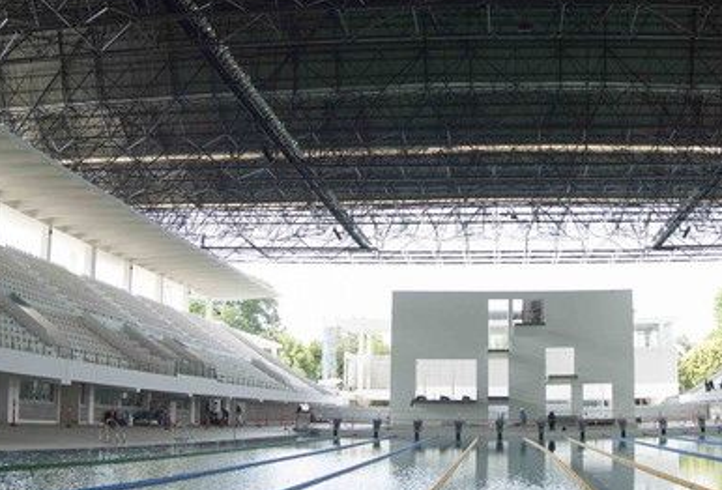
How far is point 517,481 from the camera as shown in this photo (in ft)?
45.7

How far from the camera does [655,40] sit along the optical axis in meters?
25.8

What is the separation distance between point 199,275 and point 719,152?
29248 millimetres

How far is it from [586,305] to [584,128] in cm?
1667

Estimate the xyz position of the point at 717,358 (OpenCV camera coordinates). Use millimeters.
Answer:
(28905, 9171, 77839)

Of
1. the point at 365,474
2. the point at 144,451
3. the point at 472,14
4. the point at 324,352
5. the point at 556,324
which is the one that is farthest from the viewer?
the point at 324,352

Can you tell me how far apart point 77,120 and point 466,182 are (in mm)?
14408

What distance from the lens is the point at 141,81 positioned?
3018 centimetres

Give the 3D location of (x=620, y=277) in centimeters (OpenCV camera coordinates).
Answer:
(1927, 241, 7173)

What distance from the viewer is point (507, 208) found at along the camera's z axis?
4354 centimetres

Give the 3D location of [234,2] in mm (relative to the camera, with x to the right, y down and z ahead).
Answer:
(-2880, -5651, 23087)

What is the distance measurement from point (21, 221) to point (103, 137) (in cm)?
780

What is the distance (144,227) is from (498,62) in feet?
63.0

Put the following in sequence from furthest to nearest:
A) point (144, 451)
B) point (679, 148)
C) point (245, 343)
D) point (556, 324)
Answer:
point (245, 343)
point (556, 324)
point (679, 148)
point (144, 451)

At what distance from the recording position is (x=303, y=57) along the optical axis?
28.6 m

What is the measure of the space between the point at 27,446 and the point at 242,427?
19737 millimetres

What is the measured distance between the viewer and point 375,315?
75488 mm

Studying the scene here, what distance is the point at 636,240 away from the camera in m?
47.6

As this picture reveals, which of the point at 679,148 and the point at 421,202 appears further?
the point at 421,202

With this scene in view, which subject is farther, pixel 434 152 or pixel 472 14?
pixel 434 152

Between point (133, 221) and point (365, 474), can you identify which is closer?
point (365, 474)

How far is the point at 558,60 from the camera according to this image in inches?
1090

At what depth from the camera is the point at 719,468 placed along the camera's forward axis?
16.2 meters
